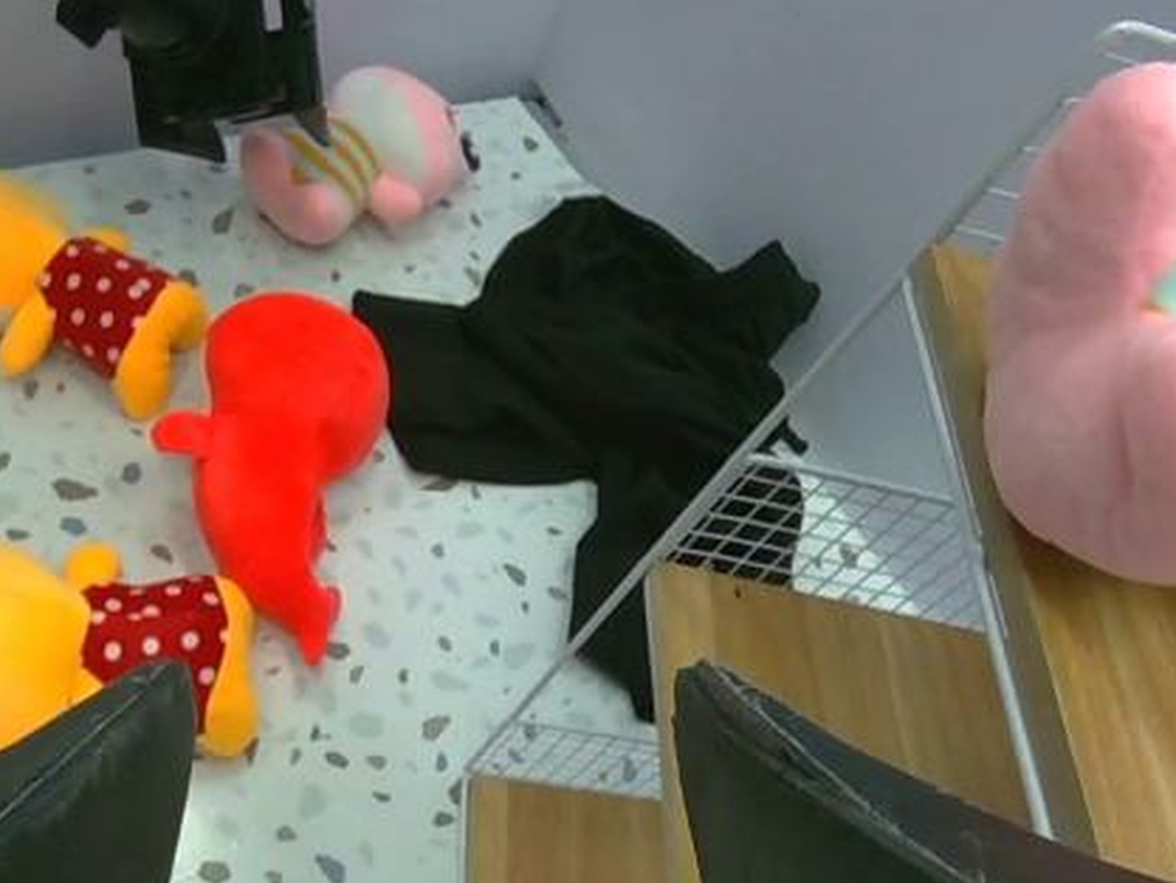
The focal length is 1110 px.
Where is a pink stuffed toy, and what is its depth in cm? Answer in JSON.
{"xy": [1154, 297], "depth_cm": 20.7}
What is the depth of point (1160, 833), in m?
0.210
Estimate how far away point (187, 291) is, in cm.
69.7
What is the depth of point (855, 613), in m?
0.447
